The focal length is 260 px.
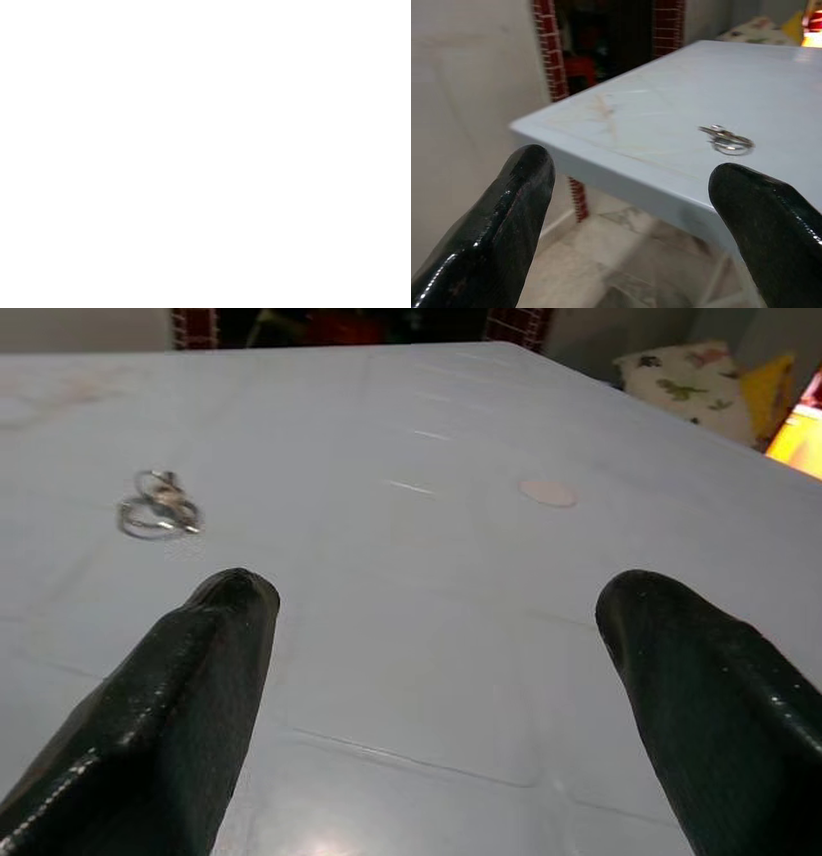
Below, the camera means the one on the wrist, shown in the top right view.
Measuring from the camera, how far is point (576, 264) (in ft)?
3.194

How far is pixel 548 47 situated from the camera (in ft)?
2.652

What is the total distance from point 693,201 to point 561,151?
0.178 m

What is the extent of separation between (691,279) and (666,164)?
2.509 ft

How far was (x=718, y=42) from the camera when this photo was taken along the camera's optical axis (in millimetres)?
901

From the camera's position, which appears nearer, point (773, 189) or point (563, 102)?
point (773, 189)

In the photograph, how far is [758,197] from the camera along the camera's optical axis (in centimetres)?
7.6

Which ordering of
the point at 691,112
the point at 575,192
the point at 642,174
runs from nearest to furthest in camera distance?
the point at 642,174, the point at 691,112, the point at 575,192

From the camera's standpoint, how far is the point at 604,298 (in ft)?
2.810

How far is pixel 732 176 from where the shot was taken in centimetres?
9.2

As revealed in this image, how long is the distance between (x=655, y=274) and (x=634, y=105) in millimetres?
712

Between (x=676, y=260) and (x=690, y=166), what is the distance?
0.791 metres

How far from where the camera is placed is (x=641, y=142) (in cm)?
32.8

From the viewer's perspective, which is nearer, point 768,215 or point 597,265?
point 768,215

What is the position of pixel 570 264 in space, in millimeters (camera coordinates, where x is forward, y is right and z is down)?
(976, -179, 427)

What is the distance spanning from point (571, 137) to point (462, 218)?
29.9 centimetres

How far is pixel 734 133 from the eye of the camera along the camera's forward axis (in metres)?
0.330

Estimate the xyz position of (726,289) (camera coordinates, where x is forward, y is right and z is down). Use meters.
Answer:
(0.849, 0.356, 0.456)

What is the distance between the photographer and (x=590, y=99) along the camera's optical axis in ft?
1.552

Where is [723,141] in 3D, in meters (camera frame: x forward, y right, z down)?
(0.313, 0.127, -0.011)

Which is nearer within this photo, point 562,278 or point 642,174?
point 642,174

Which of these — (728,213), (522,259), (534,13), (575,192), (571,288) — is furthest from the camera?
(575,192)

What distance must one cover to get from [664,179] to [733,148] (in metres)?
0.101
